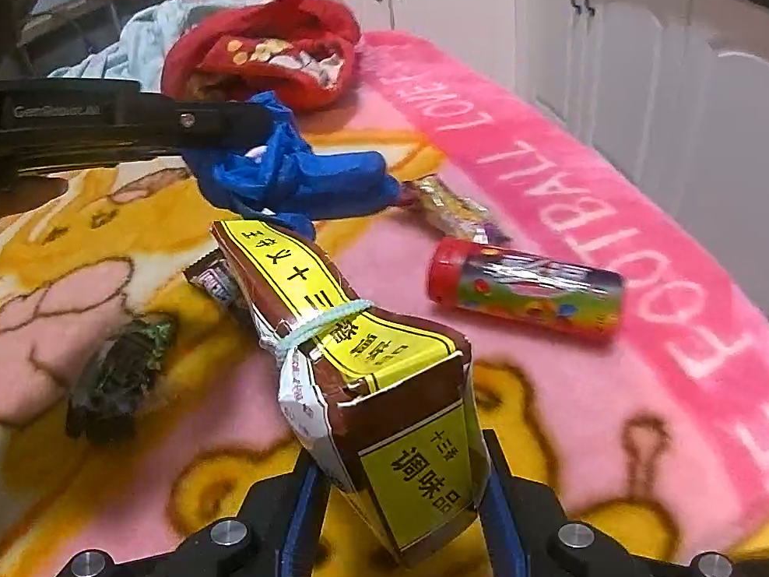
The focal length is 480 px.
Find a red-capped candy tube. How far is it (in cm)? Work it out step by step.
Position in the image: (531, 290)
Endpoints: (429, 267), (622, 310)
Span in the image = sqrt((622 - 429)^2 + (310 - 267)^2) = 198 px
Actual span: about 9.1 cm
Depth = focal length * actual span / span in the image = 480 * 9.1 / 198 = 22.1 cm
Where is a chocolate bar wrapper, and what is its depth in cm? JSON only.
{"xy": [212, 282], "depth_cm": 24.7}
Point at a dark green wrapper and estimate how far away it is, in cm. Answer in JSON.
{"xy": [126, 375], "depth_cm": 20.2}
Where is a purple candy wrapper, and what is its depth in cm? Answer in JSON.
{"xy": [453, 208], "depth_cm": 25.7}
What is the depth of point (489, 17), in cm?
130.3
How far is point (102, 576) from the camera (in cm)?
6.1
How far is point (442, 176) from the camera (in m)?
0.324
